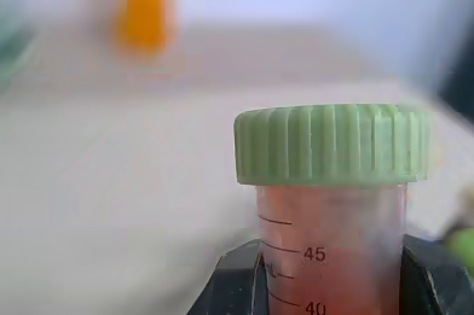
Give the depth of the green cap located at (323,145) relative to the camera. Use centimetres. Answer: 7.3 cm.
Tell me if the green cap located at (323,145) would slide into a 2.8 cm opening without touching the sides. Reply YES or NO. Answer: YES.
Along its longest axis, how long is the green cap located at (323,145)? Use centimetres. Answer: 3.3 cm.
